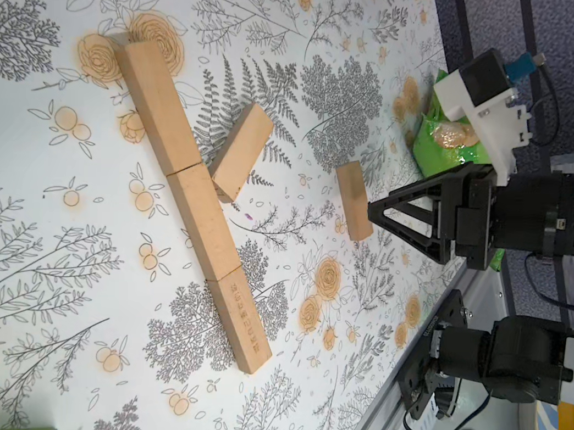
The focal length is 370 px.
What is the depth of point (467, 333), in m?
0.483
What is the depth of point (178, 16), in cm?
25.8
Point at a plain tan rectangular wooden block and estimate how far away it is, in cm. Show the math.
Pixel: (140, 60)
Edge pixels: (138, 113), (179, 97)
Size in the image = sqrt((179 - 138)^2 + (113 - 97)^2) = 44 px
Physical size: about 2.7 cm
Depth = focal length * physical size / size in the image = 370 * 2.7 / 44 = 22.7 cm
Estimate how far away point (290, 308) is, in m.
0.328
